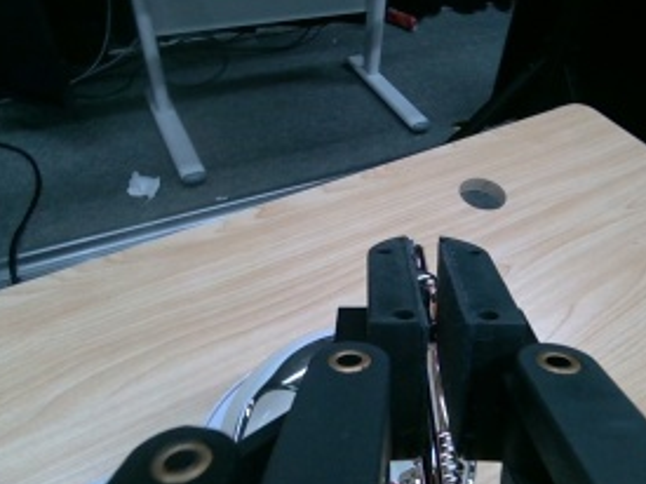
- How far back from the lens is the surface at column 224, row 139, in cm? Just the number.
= 160.7
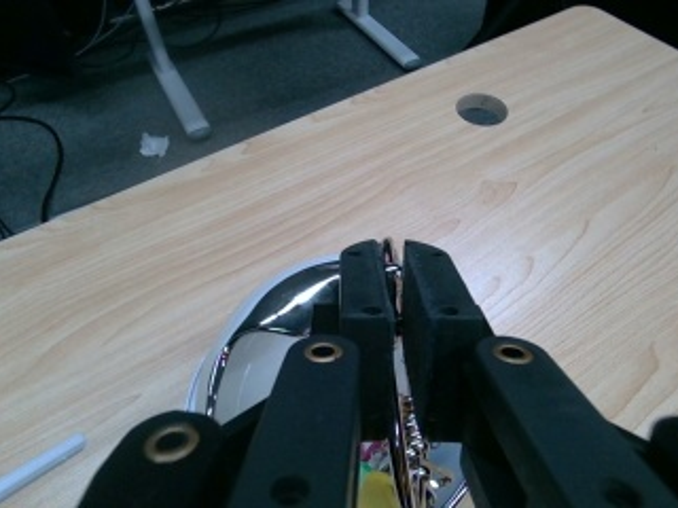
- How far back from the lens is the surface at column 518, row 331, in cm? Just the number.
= 30.9
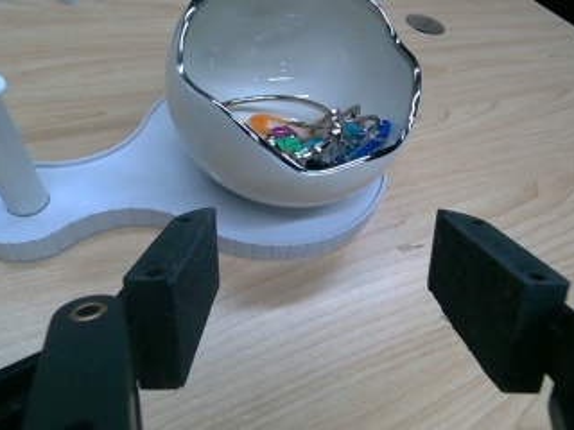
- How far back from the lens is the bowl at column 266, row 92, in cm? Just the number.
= 26.2
